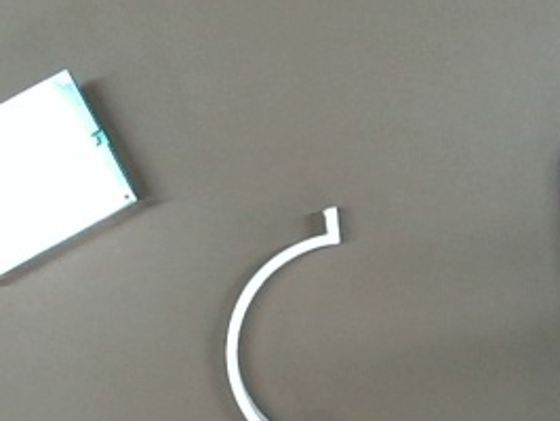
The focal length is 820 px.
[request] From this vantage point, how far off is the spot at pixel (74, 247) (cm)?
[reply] 57.9
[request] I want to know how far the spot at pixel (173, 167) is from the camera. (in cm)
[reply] 58.3
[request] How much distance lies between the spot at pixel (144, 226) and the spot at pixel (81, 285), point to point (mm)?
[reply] 62
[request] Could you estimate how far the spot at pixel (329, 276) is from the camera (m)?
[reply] 0.586
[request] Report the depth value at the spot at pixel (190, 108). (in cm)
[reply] 58.4
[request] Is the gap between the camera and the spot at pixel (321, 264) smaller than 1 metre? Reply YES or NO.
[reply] YES
